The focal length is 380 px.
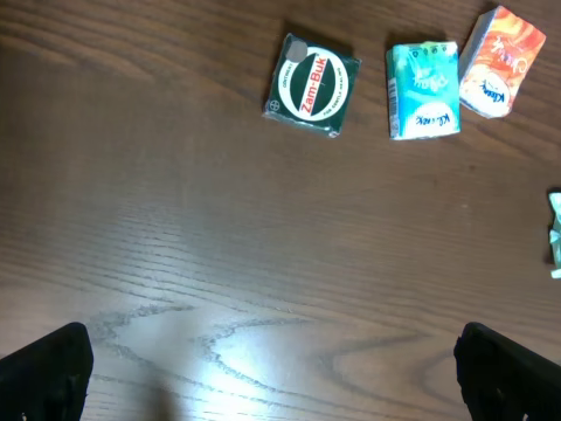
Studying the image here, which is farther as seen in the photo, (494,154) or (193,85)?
(494,154)

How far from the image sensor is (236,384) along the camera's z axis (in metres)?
0.345

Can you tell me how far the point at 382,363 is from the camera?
36.5cm

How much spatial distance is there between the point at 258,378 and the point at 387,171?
0.221 metres

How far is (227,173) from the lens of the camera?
0.319 m

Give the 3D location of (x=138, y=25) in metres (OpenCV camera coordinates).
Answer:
(-0.112, -0.145, 0.293)

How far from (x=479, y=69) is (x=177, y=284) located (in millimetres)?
307

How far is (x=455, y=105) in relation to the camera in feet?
1.007

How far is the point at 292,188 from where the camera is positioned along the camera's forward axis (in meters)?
0.329

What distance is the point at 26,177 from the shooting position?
295 millimetres

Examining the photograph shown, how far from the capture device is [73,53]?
0.289m

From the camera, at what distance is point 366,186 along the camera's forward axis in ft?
1.111

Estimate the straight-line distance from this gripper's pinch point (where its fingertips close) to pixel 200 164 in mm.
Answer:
240

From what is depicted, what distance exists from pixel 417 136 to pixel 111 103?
248 mm

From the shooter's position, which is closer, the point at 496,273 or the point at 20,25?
the point at 20,25

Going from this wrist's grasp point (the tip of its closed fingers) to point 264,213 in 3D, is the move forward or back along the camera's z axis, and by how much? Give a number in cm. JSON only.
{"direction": "forward", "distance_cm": 23.3}

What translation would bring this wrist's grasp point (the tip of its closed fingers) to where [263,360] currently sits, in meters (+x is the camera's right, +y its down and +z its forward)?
(-0.012, 0.104, 0.251)

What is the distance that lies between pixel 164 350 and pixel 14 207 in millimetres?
171

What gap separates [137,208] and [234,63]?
0.470ft

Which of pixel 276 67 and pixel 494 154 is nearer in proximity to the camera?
pixel 276 67

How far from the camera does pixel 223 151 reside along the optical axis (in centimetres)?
31.6

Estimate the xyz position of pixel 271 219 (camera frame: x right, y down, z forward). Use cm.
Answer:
(-0.8, 0.8, 33.0)

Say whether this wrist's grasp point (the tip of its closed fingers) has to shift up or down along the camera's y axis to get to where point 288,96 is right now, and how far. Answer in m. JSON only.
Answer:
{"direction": "up", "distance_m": 0.122}

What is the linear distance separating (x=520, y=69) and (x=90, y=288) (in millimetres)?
402

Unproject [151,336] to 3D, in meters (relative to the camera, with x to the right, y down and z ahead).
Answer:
(-0.113, 0.110, 0.328)
